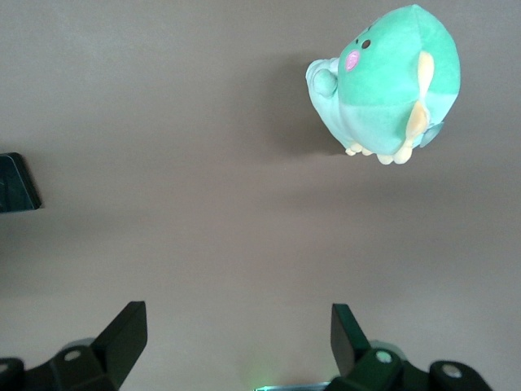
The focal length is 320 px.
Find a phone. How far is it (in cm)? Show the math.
Position in the image: (15, 182)
Edge pixels: (21, 155), (21, 211)
Size in the image = 211 - 155 = 56 px
Actual size ≈ 8.0 cm
Distance from the camera = focal length * actual size / size in the image = 320 * 8.0 / 56 = 45.7 cm
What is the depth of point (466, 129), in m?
0.453
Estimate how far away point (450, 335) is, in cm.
59.9
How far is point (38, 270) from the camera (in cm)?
50.9
